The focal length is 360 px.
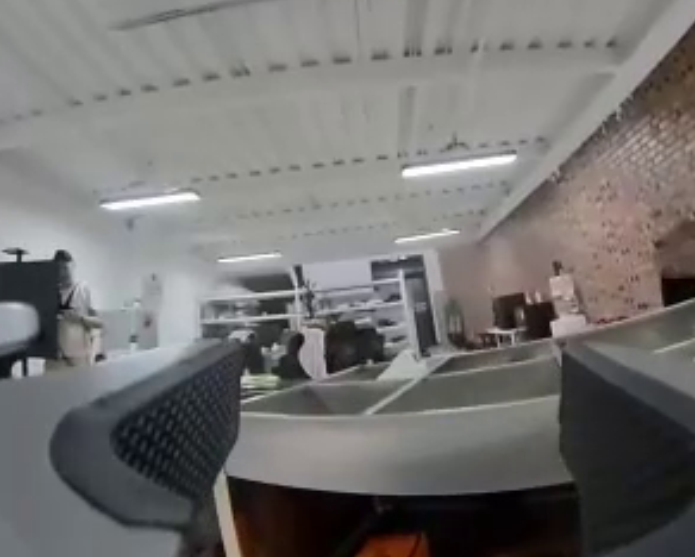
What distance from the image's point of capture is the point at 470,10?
1772 millimetres

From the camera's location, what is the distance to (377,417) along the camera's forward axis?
0.36 metres

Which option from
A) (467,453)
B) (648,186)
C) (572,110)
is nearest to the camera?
(467,453)

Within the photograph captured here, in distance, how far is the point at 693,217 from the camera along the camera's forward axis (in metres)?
1.80

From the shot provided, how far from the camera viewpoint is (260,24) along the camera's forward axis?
1.84 m

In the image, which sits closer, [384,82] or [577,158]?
[384,82]

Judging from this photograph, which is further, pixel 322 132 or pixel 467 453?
pixel 322 132

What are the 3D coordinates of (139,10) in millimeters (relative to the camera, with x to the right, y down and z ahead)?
(-1106, -1220, 1354)

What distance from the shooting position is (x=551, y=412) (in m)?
0.29

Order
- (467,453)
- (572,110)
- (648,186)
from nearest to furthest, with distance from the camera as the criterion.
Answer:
(467,453) → (648,186) → (572,110)

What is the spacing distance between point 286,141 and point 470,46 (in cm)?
201.7

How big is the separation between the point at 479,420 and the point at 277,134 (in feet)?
11.10

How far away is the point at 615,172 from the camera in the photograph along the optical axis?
258.7 centimetres

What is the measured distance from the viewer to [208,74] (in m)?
2.30

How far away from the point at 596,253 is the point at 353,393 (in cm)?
362.3

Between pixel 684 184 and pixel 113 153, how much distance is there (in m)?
5.07

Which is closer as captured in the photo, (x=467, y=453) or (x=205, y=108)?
(x=467, y=453)

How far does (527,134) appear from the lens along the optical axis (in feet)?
11.86

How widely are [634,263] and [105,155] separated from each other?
522.3 cm

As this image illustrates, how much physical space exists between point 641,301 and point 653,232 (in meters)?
0.67

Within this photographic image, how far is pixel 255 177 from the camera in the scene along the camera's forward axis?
411.4 centimetres

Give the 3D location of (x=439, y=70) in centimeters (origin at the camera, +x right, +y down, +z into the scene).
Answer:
(64.2, -146.3, 219.9)

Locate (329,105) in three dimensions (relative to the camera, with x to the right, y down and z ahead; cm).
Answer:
(-18.6, -145.6, 284.7)
